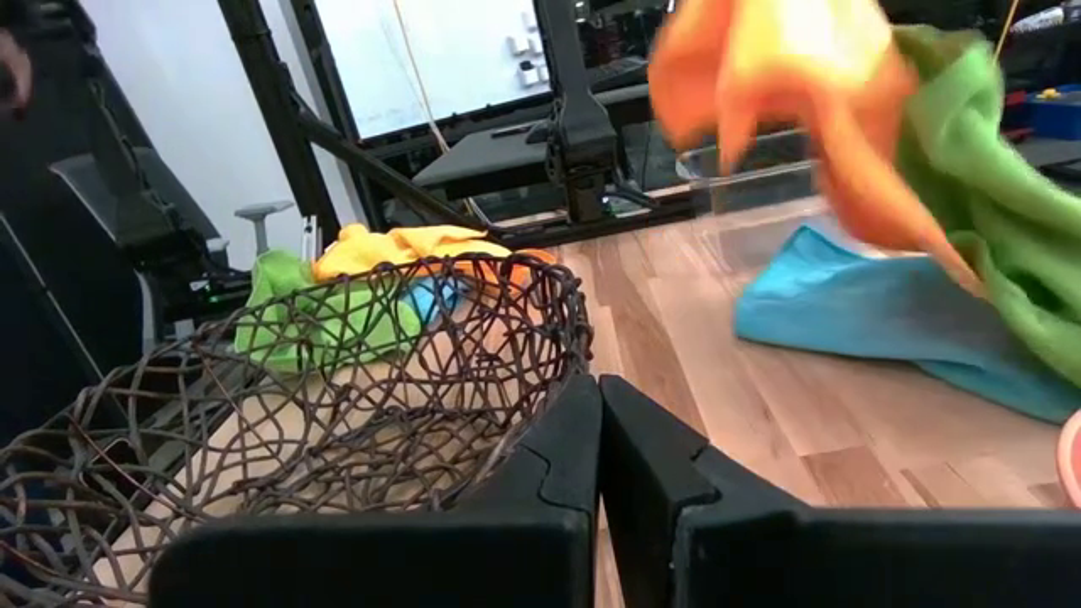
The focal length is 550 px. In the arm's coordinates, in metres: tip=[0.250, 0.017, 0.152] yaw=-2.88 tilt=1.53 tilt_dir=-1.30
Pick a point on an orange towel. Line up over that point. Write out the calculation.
Orange towel: pixel (813, 48)
Spot straight below the gripper: below the image
Error right in the image: about 0.142 m
Error up in the image: about 0.234 m
Image right, in the arm's axes = (cos(yaw), sin(yaw)) = (cos(-2.88), sin(-2.88)) = (-0.966, -0.259)
Image up, in the arm's axes = (-sin(yaw), cos(yaw)) = (0.259, -0.966)
Move = error right * image right + error up * image up = 0.142 * (-0.966, -0.259) + 0.234 * (0.259, -0.966) = (-0.077, -0.263) m
Target = tip + move = (0.250, 0.017) + (-0.077, -0.263) = (0.173, -0.246) m
Length of the move = sqrt((-0.077)^2 + (-0.263)^2) = 0.274 m
Lined up before moving (within 0.02 m)? 0.274 >= 0.02, so no
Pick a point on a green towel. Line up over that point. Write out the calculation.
Green towel: pixel (1007, 217)
Spot straight below the gripper: below the image
Error right in the image: about 0.237 m
Error up in the image: about 0.207 m
Image right, in the arm's axes = (cos(yaw), sin(yaw)) = (cos(-2.88), sin(-2.88)) = (-0.966, -0.259)
Image up, in the arm's axes = (-sin(yaw), cos(yaw)) = (0.259, -0.966)
Move = error right * image right + error up * image up = 0.237 * (-0.966, -0.259) + 0.207 * (0.259, -0.966) = (-0.175, -0.261) m
Target = tip + move = (0.250, 0.017) + (-0.175, -0.261) = (0.075, -0.244) m
Length of the move = sqrt((-0.175)^2 + (-0.261)^2) = 0.314 m
Lined up before moving (within 0.02 m)? 0.314 >= 0.02, so no
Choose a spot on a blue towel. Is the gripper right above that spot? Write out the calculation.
Blue towel: pixel (838, 303)
Spot straight below the gripper: below the image
Error right in the image: about 0.184 m
Error up in the image: about 0.291 m
Image right, in the arm's axes = (cos(yaw), sin(yaw)) = (cos(-2.88), sin(-2.88)) = (-0.966, -0.259)
Image up, in the arm's axes = (-sin(yaw), cos(yaw)) = (0.259, -0.966)
Move = error right * image right + error up * image up = 0.184 * (-0.966, -0.259) + 0.291 * (0.259, -0.966) = (-0.102, -0.329) m
Target = tip + move = (0.250, 0.017) + (-0.102, -0.329) = (0.148, -0.312) m
Length of the move = sqrt((-0.102)^2 + (-0.329)^2) = 0.344 m
Lined up (within 0.02 m)? 0.344 >= 0.02, so no
